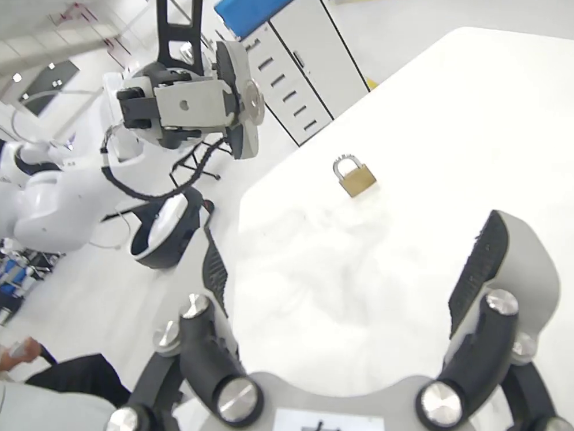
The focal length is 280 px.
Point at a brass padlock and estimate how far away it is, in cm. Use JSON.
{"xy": [360, 179], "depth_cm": 38.2}
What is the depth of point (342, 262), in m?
0.333
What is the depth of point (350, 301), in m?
0.291
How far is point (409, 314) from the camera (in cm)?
24.5
